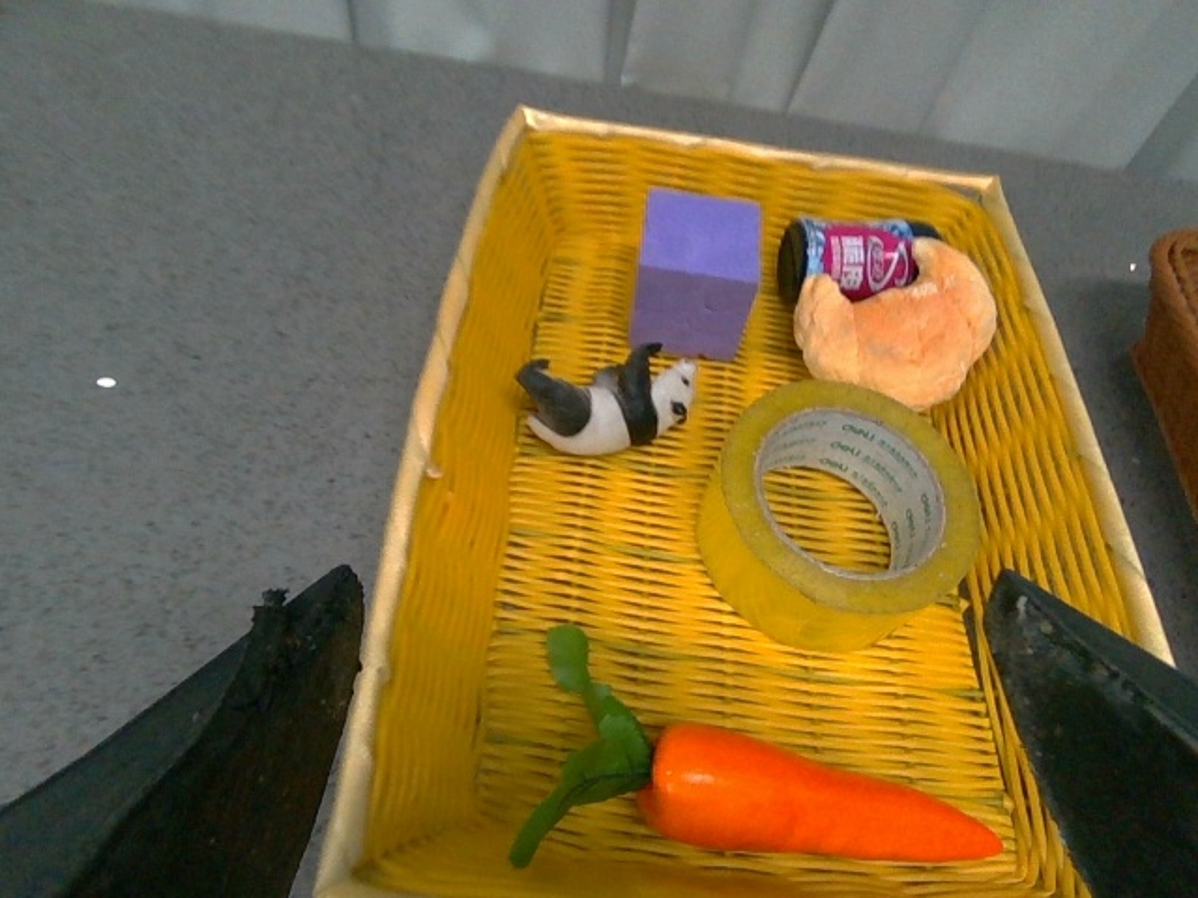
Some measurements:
Quick one: is the tape under 3 inches wide? -> no
Using depth, how far is the tape @ (847, 431) from the brown basket @ (1167, 354)? -> around 8.1 inches
Which one's nearer, the tape or the brown basket @ (1167, 354)? -> the tape
